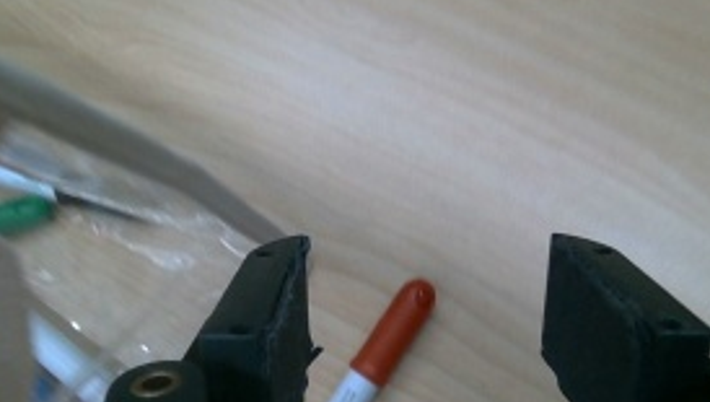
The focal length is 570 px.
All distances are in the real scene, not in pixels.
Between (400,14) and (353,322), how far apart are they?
6.45 inches

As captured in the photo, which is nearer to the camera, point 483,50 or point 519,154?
point 519,154

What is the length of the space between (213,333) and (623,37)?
10.94 inches

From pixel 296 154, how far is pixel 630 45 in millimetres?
174

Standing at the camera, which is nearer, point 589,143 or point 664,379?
point 664,379

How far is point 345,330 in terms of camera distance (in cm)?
24.4

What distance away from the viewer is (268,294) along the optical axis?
0.264 feet

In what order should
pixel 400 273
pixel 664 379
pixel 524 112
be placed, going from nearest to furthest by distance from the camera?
1. pixel 664 379
2. pixel 400 273
3. pixel 524 112

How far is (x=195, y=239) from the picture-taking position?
26.8 cm

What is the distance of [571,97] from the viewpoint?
0.272 m

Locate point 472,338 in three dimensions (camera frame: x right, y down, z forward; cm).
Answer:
(5.1, 5.9, 23.6)

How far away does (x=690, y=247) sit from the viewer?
0.780 ft

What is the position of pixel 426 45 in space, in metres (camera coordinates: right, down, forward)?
(0.037, -0.079, 0.293)

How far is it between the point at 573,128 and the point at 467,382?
12.9 centimetres

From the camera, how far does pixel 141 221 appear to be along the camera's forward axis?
0.275 metres

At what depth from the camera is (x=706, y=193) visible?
246mm

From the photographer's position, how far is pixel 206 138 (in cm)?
28.9
